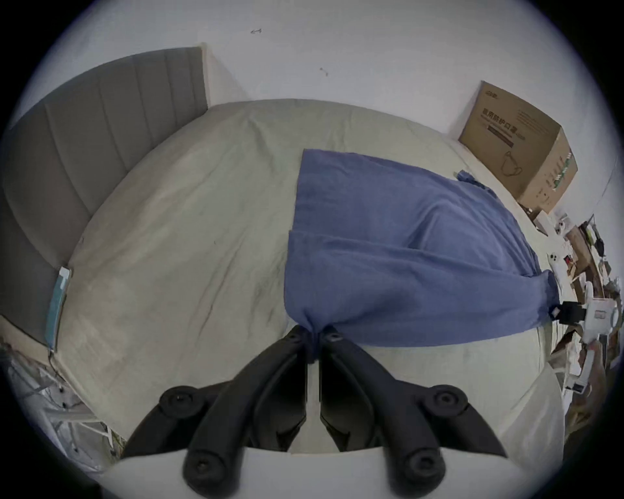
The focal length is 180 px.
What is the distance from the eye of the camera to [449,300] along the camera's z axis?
168 millimetres

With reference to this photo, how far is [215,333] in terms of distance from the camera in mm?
147

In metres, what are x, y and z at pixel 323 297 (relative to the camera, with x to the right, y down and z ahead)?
(0.010, 0.041, 0.159)

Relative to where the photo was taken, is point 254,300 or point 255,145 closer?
point 254,300

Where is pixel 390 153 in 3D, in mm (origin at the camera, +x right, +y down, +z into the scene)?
(196, -243, 395)

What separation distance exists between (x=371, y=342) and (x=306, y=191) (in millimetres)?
217

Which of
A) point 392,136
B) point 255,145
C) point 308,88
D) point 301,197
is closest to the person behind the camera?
point 301,197

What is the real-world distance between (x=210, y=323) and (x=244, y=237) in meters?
0.105

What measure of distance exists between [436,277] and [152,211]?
1.373 ft

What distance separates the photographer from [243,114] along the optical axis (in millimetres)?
510

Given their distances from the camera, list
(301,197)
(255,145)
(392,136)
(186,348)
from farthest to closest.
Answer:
(392,136) > (255,145) > (301,197) > (186,348)

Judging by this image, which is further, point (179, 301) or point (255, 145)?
point (255, 145)

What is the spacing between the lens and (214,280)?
0.177 meters

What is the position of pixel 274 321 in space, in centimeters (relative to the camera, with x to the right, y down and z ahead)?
(-3.5, 6.6, 16.1)

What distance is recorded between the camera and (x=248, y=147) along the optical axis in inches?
13.56

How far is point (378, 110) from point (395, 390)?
1.104 metres

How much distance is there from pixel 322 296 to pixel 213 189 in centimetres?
23.9

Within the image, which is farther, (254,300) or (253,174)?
(253,174)

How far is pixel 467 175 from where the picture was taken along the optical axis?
1.236ft

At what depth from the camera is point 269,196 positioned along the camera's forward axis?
0.834 feet

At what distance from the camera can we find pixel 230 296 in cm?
16.9

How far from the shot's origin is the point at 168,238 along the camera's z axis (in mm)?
200

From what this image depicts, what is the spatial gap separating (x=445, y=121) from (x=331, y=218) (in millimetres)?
1178
